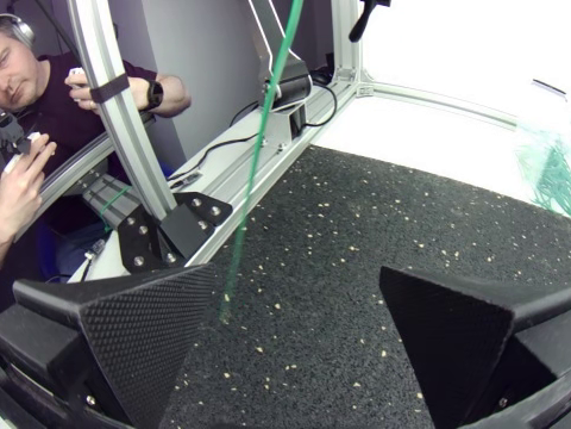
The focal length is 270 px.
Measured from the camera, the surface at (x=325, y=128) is 0.570 meters away.
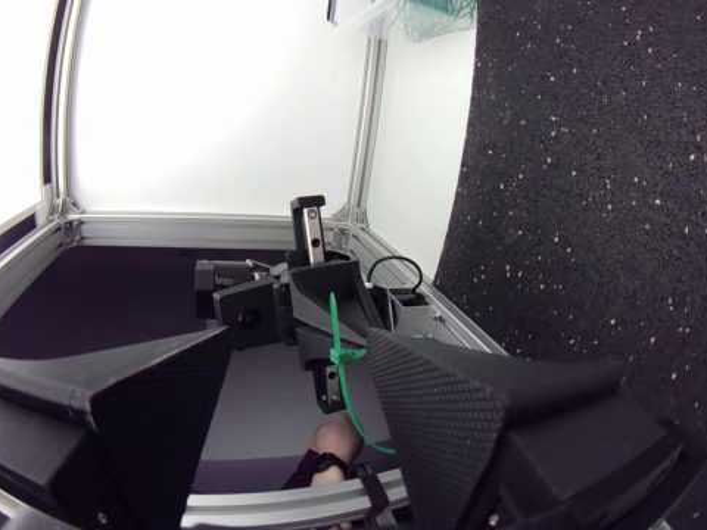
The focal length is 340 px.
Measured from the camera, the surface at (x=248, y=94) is 0.670 meters away.
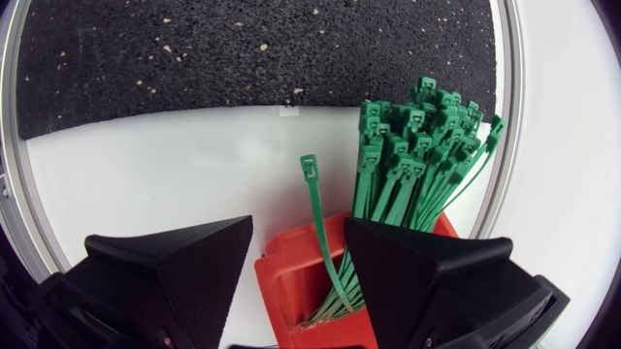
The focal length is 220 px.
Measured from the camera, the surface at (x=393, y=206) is 0.107 meters away.
